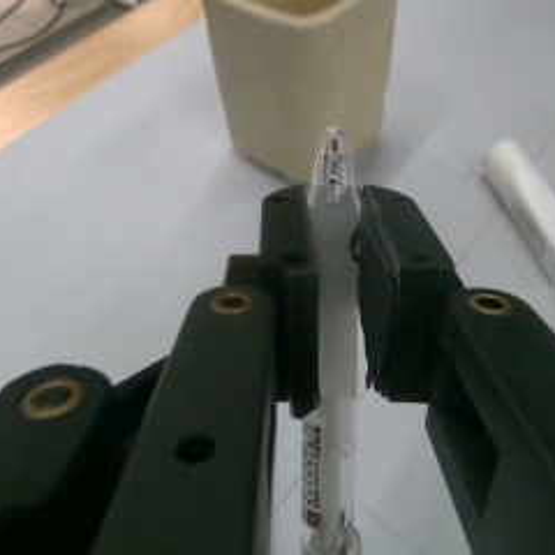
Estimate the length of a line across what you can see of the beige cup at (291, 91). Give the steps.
True span: about 9.4 cm
Edge pixels: (220, 91), (385, 91)
Apparent span = 385 - 220 = 165 px
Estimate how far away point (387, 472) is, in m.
0.21
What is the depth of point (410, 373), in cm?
9.0
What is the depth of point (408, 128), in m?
0.34
